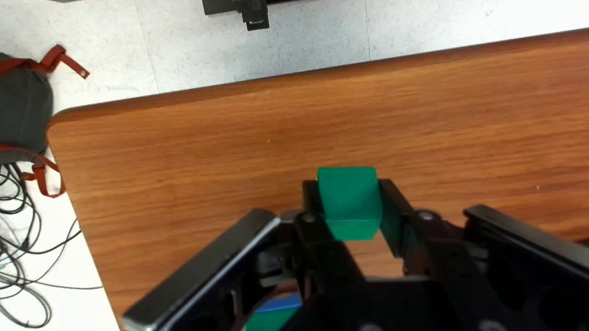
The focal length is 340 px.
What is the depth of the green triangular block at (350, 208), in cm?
16.1
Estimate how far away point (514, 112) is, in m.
0.234
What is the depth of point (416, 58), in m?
0.229
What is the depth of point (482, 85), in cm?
22.8
